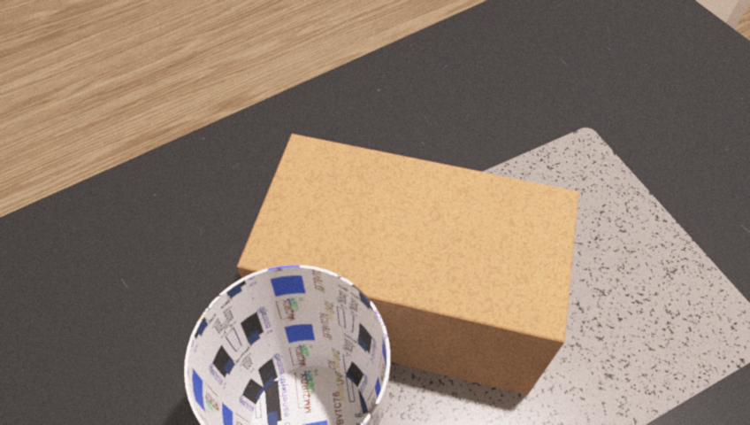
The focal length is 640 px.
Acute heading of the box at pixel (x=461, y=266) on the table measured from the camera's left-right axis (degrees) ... 14
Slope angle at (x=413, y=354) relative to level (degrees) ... 90
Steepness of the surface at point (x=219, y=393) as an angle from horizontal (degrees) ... 86
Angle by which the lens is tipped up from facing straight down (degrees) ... 32
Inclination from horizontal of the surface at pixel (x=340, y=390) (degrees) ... 0
